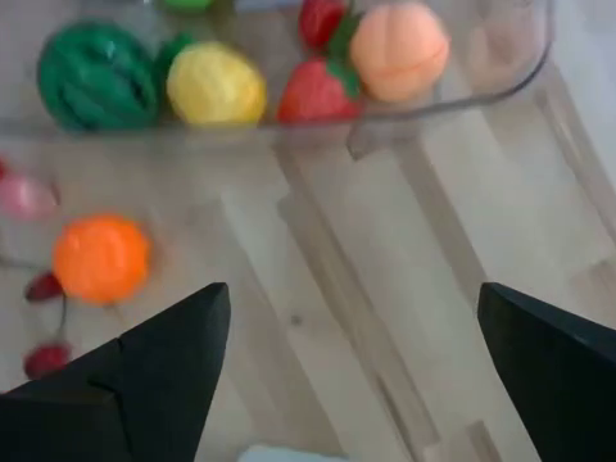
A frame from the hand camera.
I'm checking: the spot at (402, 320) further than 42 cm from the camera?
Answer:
No
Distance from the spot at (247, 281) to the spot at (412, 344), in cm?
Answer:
11.3 cm
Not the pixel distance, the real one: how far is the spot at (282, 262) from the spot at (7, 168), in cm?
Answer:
18.6 cm
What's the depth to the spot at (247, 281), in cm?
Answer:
26.8 cm
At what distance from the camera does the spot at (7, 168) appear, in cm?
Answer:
27.3 cm
